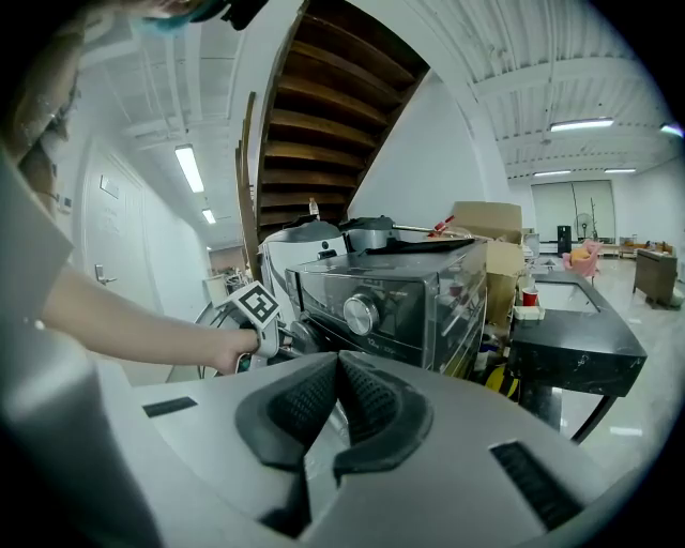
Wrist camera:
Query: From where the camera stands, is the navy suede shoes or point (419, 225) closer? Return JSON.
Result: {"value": null}
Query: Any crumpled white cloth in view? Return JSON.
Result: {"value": false}
